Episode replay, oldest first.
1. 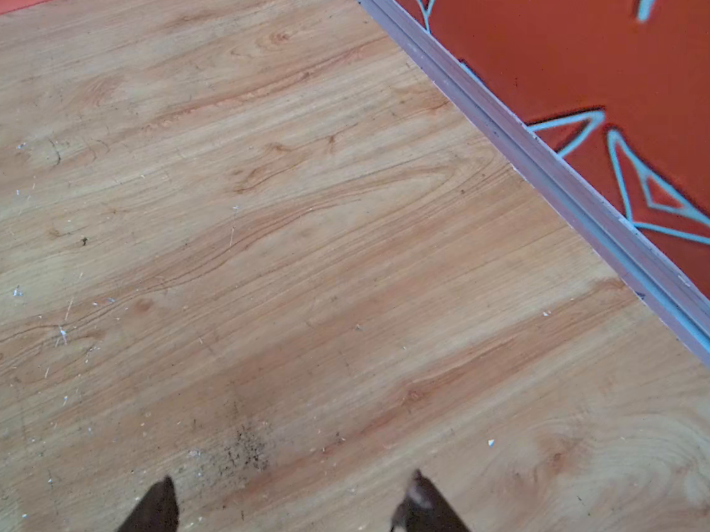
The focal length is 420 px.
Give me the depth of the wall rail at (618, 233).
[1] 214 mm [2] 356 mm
2
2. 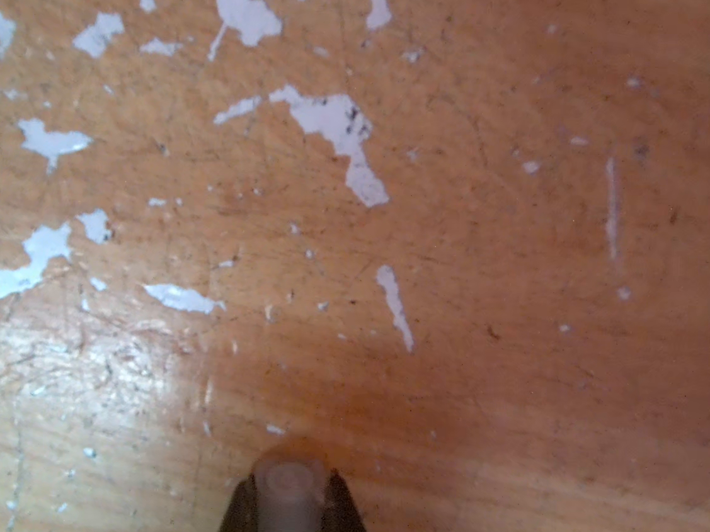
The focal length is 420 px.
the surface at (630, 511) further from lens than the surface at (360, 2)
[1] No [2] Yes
2
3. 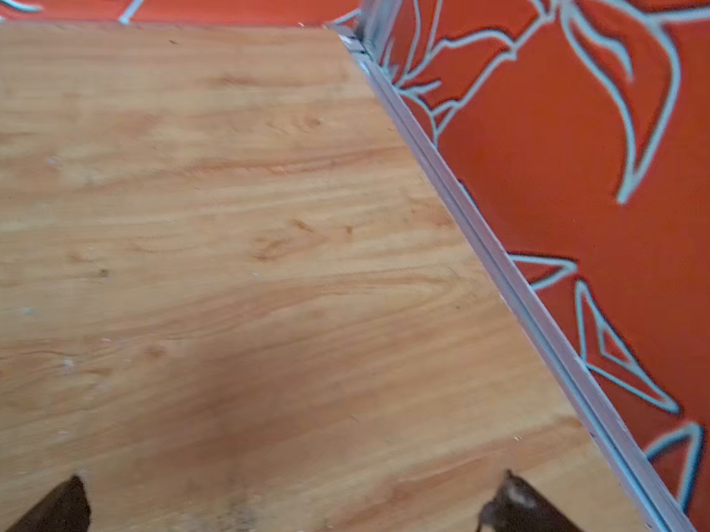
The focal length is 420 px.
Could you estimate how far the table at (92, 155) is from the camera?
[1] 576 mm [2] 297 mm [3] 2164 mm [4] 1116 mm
2
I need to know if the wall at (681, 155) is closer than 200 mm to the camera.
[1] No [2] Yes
1
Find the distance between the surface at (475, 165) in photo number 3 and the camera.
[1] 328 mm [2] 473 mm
2
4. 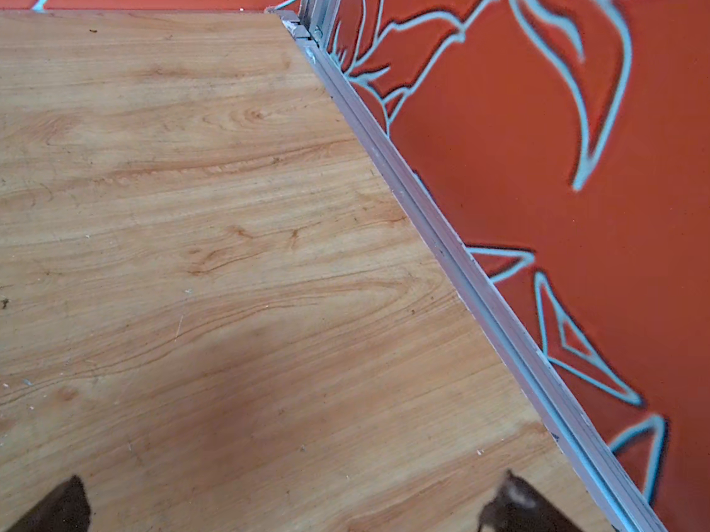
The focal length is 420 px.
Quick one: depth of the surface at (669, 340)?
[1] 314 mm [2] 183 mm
1
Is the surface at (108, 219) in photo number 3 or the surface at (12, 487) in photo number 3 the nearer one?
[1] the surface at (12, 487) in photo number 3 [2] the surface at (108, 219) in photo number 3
1
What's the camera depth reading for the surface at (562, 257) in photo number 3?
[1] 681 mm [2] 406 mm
2
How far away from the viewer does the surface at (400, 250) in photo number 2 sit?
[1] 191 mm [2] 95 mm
2
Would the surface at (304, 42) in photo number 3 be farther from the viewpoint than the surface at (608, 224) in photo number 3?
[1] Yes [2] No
1
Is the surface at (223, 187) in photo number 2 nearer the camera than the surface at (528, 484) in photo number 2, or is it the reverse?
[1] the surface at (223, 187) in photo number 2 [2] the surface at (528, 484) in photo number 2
1
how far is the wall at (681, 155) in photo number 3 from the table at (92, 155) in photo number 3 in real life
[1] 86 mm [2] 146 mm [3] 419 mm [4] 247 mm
3
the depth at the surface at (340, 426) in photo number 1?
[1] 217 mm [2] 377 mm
1
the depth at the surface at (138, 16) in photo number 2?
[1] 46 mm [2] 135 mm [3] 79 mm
3
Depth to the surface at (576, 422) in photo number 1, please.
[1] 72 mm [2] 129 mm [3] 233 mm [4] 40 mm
3
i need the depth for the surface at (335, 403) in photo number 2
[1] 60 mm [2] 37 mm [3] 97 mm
3
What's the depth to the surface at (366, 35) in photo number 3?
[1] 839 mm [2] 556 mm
2
